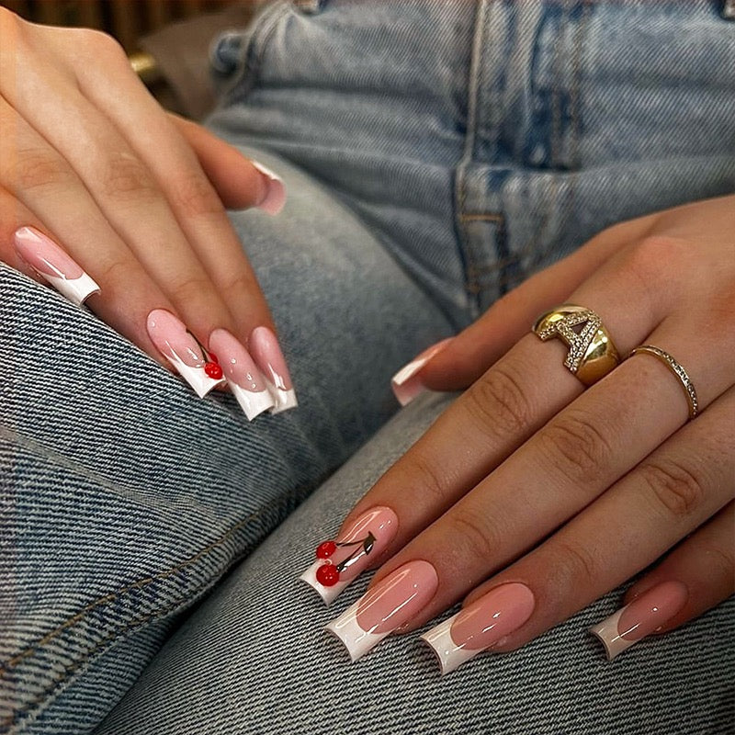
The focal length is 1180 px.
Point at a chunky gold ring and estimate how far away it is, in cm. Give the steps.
Location: (580, 341)
Edge pixels: (551, 310), (609, 371)
Size in the image = √((609 − 551)² + (371 − 310)²) = 84 px
True size ≈ 2.0 cm
Distance from the camera = focal length × true size ÷ size in the image = 1180 × 2.0 ÷ 84 = 28.1 cm
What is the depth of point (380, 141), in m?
0.411
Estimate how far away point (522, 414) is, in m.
0.278
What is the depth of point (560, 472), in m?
0.264
